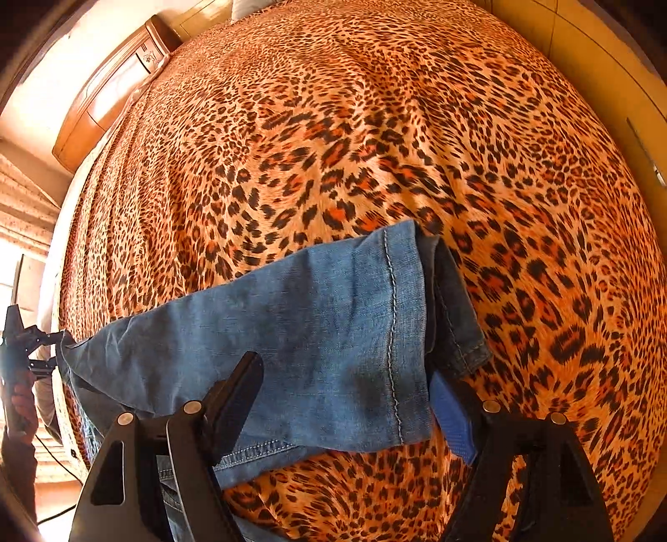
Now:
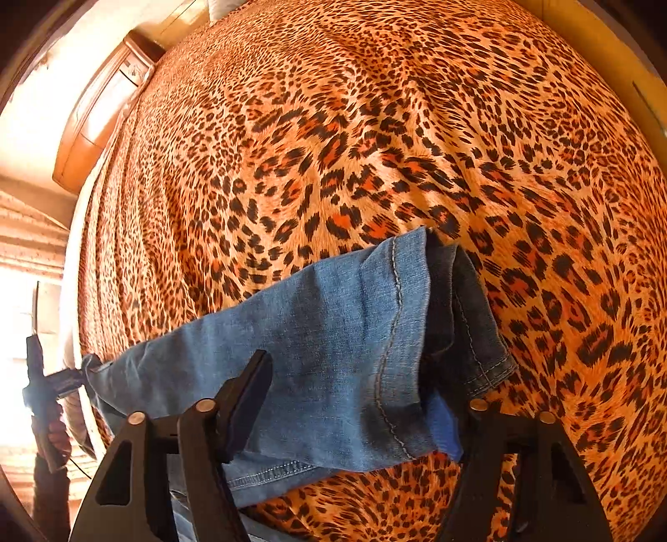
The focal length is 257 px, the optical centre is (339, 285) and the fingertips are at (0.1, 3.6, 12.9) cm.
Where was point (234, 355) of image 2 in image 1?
[222, 328]
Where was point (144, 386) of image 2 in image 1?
[124, 360]
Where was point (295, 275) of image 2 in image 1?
[288, 257]
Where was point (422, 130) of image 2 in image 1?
[417, 143]
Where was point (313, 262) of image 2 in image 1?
[307, 247]
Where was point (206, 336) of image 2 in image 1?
[194, 310]
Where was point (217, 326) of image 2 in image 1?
[206, 301]
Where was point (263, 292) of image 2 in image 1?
[255, 271]
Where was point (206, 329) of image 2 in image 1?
[195, 304]
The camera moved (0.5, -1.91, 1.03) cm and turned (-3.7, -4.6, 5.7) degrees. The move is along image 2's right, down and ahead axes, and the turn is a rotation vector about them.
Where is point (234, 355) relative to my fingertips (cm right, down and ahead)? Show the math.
Match in image 1: (222, 328)
Lens distortion: small
Corrected for the turn = (222, 328) rotated by (3.7, 4.6, -5.7) degrees = (251, 320)
Disparity in y = 320 - 355 = -35 px
Pixels from centre = 320 - 285 = 35 px
Depth = (focal length · move down - pixels from centre · move ahead) / disparity = (257 · (-1.91) - 35 · 1.03) / (-35) = (-490.87 - 36.05) / (-35) = -526.92 / (-35) = 15.1 cm
Right of the camera ≈ -6.8 cm
Down from the camera ≈ 4.5 cm
From the fingertips = (right, down, depth) - fingertips = (-6.8, 4.5, 15.1) - (0.1, 3.6, 12.9) = (-6.9, 0.9, 2.2) cm
Between the fingers? no
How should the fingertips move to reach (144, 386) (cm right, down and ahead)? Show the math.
Match in image 1: (124, 360)
Lens distortion: too large to triangulate
Depth by eye ≈ 16.9 cm
Right of the camera ≈ -17.7 cm
Down from the camera ≈ 9.2 cm
From the fingertips = (right, down, depth) - fingertips = (-17.7, 9.2, 16.9) - (0.1, 3.6, 12.9) = (-17.8, 5.6, 4.0) cm
Between the fingers? no
